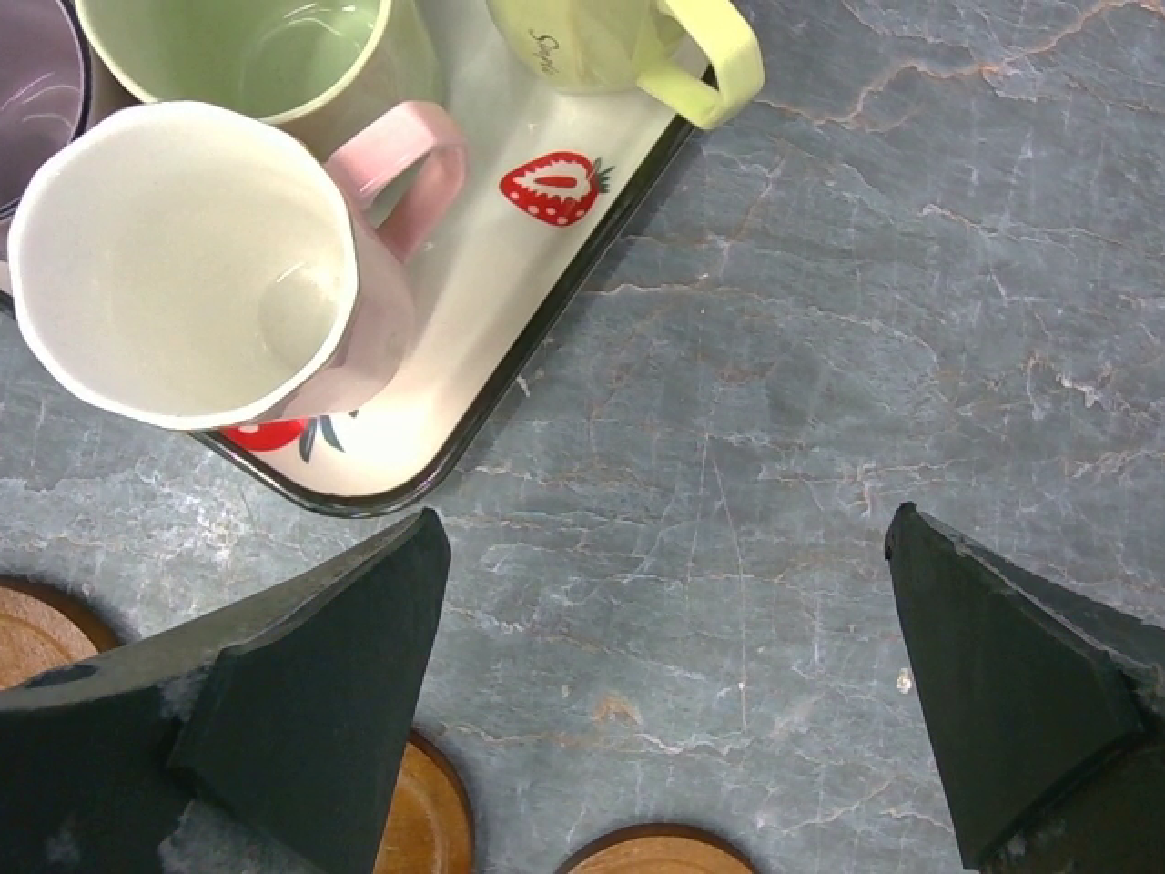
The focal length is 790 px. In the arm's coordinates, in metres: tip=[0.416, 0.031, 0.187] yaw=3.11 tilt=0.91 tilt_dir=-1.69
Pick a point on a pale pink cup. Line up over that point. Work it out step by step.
Pale pink cup: at (215, 310)
Spot straight below the gripper: (620, 487)
Gap right in the image: about -0.138 m
Gap up in the image: about 0.061 m
Image right, in the arm's axes = (cos(yaw), sin(yaw)) = (cos(3.11), sin(3.11)) = (-1.000, 0.032)
Image up, in the arm's axes = (-sin(yaw), cos(yaw)) = (-0.032, -1.000)
Move = gap right * image right + gap up * image up = -0.138 * (-1.000, 0.032) + 0.061 * (-0.032, -1.000) = (0.136, -0.065) m
Goal = tip + move = (0.416, 0.031) + (0.136, -0.065) = (0.552, -0.034) m
Length of the move = sqrt(0.136^2 + (-0.065)^2) = 0.151 m
Lined up to begin with (within 0.02 m)? 0.151 >= 0.02, so no
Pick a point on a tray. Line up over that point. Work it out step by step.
Tray: at (359, 463)
Spot straight below the gripper: (620, 487)
Gap right in the image: about -0.102 m
Gap up in the image: about 0.009 m
Image right, in the arm's axes = (cos(yaw), sin(yaw)) = (cos(3.11), sin(3.11)) = (-1.000, 0.032)
Image up, in the arm's axes = (-sin(yaw), cos(yaw)) = (-0.032, -1.000)
Move = gap right * image right + gap up * image up = -0.102 * (-1.000, 0.032) + 0.009 * (-0.032, -1.000) = (0.102, -0.012) m
Goal = tip + move = (0.416, 0.031) + (0.102, -0.012) = (0.518, 0.019) m
Length of the move = sqrt(0.102^2 + (-0.012)^2) = 0.103 m
Lined up to begin with (within 0.02 m)? 0.103 >= 0.02, so no
